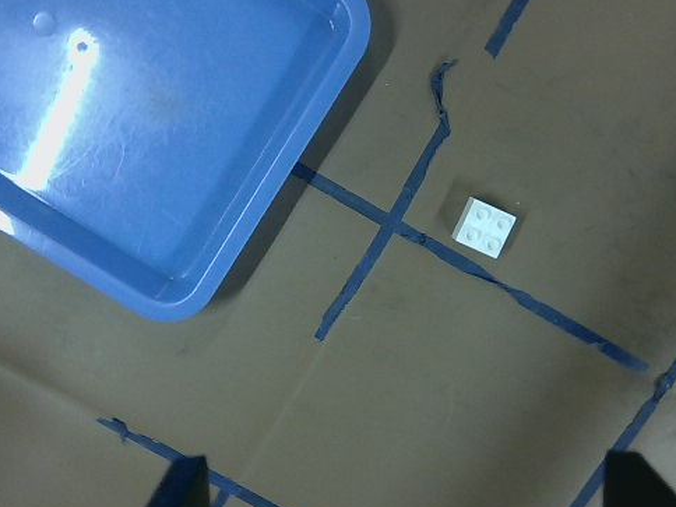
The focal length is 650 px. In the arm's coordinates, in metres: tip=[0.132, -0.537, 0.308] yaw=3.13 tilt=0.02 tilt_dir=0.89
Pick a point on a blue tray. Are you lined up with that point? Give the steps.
Blue tray: at (126, 67)
Going straight down, the gripper lands at: (378, 268)
Offset right in the picture ≈ -0.172 m
Offset up in the picture ≈ 0.145 m
Picture right, in the arm's axes = (cos(yaw), sin(yaw)) = (cos(3.13), sin(3.13)) = (-1.000, 0.012)
Picture up, in the arm's axes = (-sin(yaw), cos(yaw)) = (-0.012, -1.000)
Move = offset right * picture right + offset up * picture up = -0.172 * (-1.000, 0.012) + 0.145 * (-0.012, -1.000) = (0.170, -0.147) m
Target = tip + move = (0.132, -0.537) + (0.170, -0.147) = (0.302, -0.684) m
Distance to move = sqrt(0.170^2 + (-0.147)^2) = 0.225 m
Lined up (within 0.02 m)? 0.225 >= 0.02, so no
